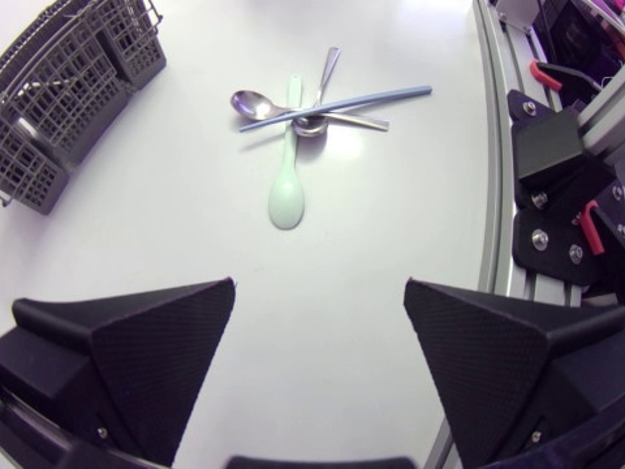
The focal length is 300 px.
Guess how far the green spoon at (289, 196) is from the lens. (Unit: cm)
20.2 cm.
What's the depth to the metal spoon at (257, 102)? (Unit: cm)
21.9 cm.
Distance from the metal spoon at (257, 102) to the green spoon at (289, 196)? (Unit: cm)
8.7 cm.
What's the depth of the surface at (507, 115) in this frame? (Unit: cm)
19.1 cm.
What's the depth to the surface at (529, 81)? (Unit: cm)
20.4 cm.
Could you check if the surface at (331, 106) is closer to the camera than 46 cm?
Yes.
